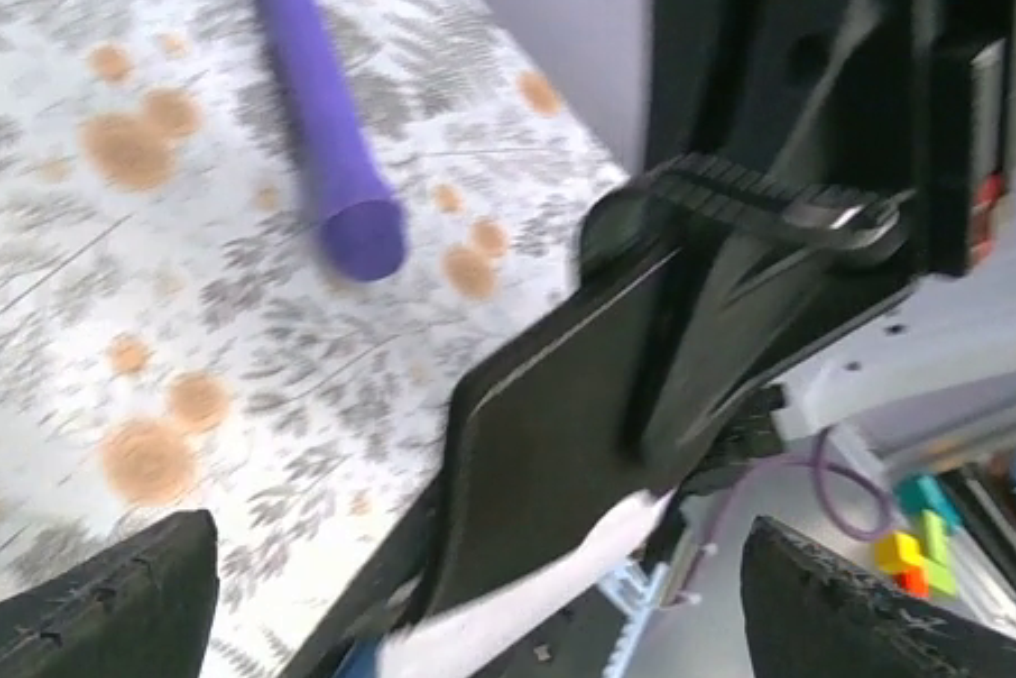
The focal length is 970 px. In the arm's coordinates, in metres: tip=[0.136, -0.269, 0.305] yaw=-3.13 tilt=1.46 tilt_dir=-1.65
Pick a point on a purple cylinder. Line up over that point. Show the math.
Purple cylinder: pixel (364, 225)
Where the gripper would land: (457, 538)
Offset right in the picture ≈ 0.108 m (measured parallel to the ground, though from here the point appears left of the landing spot)
Offset up in the picture ≈ 0.306 m
Picture right, in the arm's axes = (cos(yaw), sin(yaw)) = (cos(-3.13), sin(-3.13)) = (-1.000, -0.012)
Picture up, in the arm's axes = (-sin(yaw), cos(yaw)) = (0.012, -1.000)
Move = offset right · picture right + offset up · picture up = 0.108 · (-1.000, -0.012) + 0.306 · (0.012, -1.000) = (-0.104, -0.307) m
New position = tip + move = (0.136, -0.269) + (-0.104, -0.307) = (0.032, -0.576) m
Distance to move = √((-0.104)² + (-0.307)²) = 0.324 m
Already lined up (within 0.02 m)? 0.324 ≥ 0.02, so no
